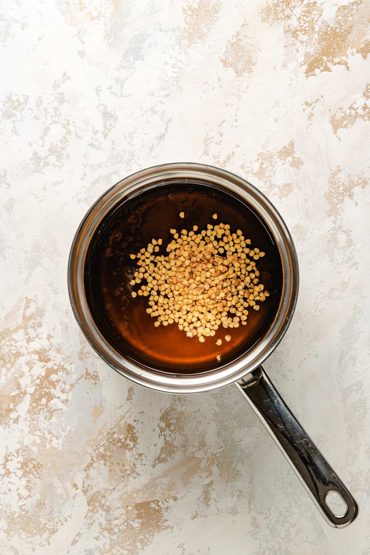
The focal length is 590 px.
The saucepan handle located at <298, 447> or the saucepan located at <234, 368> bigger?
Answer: saucepan
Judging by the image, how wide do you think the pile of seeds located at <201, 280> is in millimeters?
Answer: 107
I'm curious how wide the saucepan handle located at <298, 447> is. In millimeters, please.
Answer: 24
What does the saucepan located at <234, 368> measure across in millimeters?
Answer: 158
